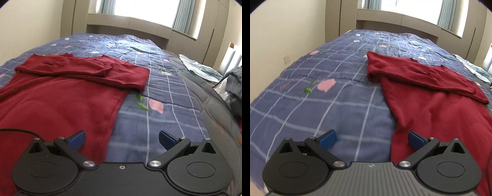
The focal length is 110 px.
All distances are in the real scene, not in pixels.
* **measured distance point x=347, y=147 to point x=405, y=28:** 197.6 cm
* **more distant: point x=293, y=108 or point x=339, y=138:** point x=293, y=108
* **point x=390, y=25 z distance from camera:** 150.5 cm
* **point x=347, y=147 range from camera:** 14.1 cm
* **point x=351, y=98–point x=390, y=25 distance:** 186.9 cm
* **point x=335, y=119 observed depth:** 17.1 cm
